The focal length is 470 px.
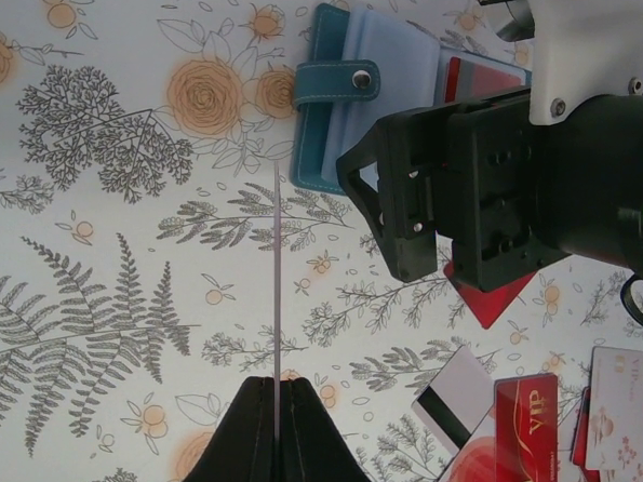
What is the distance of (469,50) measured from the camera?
0.31 metres

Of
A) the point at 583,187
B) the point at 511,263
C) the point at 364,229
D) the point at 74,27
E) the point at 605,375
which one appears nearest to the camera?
the point at 583,187

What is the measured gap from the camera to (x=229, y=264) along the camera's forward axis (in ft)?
0.81

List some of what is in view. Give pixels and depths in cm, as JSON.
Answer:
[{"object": "card holder", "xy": [318, 116], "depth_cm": 25.1}]

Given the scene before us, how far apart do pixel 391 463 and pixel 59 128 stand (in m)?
0.26

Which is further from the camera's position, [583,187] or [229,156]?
[229,156]

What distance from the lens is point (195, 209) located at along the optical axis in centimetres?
23.8

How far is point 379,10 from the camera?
0.28m

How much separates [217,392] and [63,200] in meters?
0.13

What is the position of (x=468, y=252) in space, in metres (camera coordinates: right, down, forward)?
(0.051, 0.004, 0.172)

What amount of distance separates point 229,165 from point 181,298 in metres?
0.07

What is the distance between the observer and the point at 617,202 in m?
0.15

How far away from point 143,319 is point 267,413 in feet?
0.56

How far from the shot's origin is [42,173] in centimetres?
20.7

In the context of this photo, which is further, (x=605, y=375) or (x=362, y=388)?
(x=605, y=375)

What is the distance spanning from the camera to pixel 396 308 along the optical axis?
0.950 ft

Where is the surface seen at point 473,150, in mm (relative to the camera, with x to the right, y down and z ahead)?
(49, -29, 158)

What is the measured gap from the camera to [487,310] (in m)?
0.32
